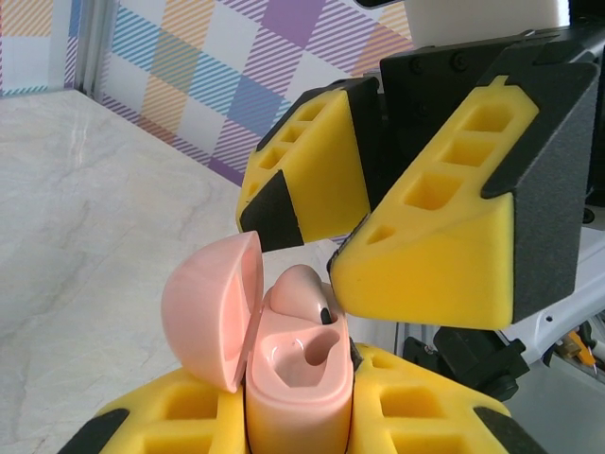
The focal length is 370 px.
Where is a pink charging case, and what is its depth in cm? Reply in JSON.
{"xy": [221, 328], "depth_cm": 6.2}
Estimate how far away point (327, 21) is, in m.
0.602
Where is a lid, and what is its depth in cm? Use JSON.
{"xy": [213, 293], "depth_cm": 6.5}
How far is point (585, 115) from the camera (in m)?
0.075
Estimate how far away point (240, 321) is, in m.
0.074
